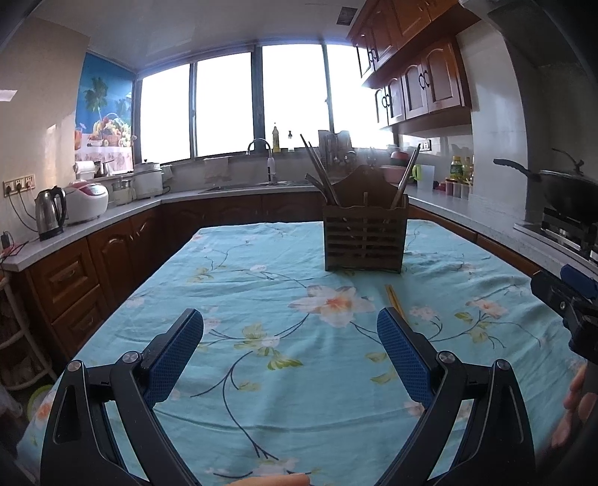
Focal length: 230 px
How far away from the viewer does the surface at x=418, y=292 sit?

It's 309 millimetres away.

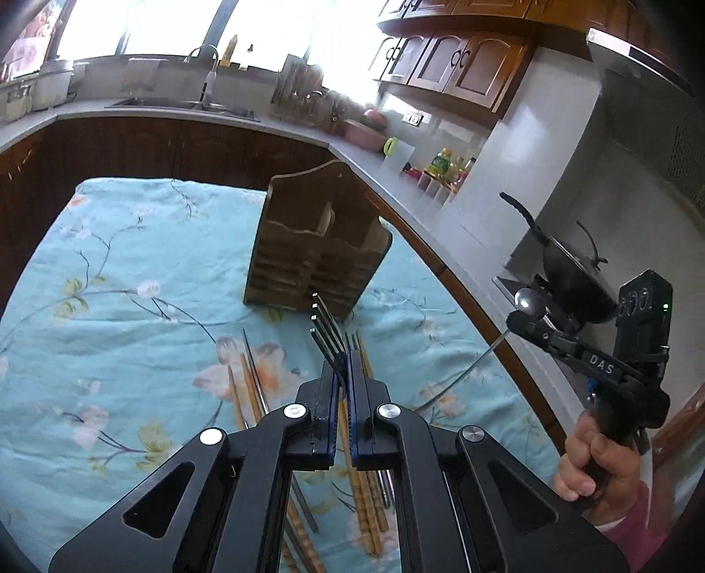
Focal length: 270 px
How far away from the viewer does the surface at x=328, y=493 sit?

It's 190 millimetres away.

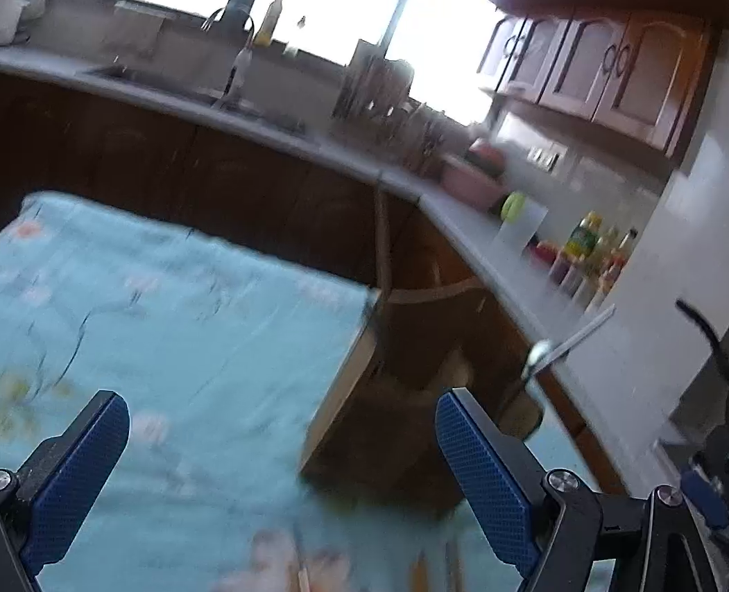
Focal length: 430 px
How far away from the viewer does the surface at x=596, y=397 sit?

It's 606 millimetres away.

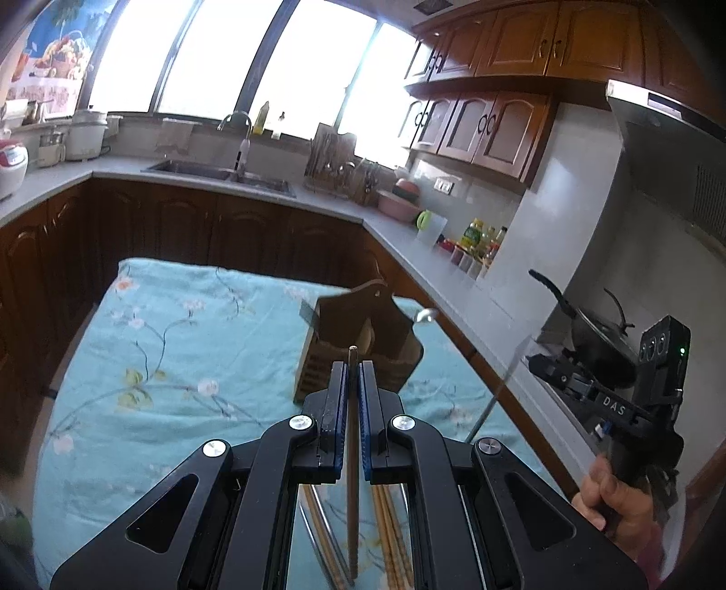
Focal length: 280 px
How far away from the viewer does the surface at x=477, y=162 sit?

It's 1028 millimetres away.

